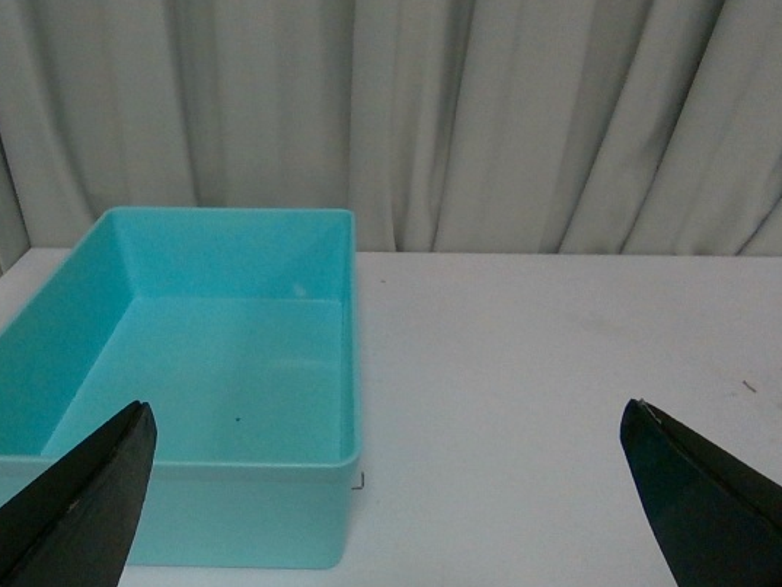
Tell me whether the bin seen at <226, 517> sits left of the fingers. True or false?

true

